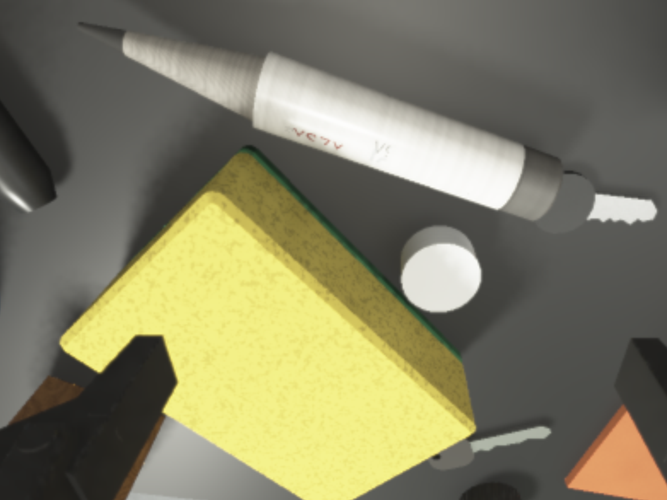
Input: How far is the key at 485,442 laterally from where the fingertips are?
Output: 0.038 m to the right.
Input: Left/right offset of the marker with respect to the end effector?
Output: 0.010 m to the left.
Input: What is the projected distance from the fingertips to the key at 591,205 along the approach direction?
Output: Roughly 0.068 m.
Input: Need the left-right offset of the sponge at 284,340 wrt the fingertips.
Output: 0.029 m to the left.
Input: Determine whether the cap at 439,268 is within 0.034 m of the end-effector fingertips. Write 1 for yes and 0 for no.
Output: 0
Input: Lateral offset, tool tip to the key at 591,205?
Output: 0.058 m to the right.
Input: How far must the jaws travel forward to reach the level of the spot at 342,191?
Output: Roughly 0.069 m.
